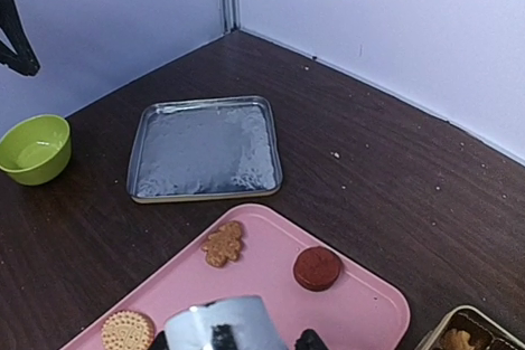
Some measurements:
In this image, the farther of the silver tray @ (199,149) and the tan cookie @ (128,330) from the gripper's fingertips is the silver tray.
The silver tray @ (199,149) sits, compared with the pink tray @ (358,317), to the left in the photo.
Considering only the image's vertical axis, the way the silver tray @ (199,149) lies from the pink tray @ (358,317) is up.
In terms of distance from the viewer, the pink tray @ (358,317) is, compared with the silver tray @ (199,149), closer.
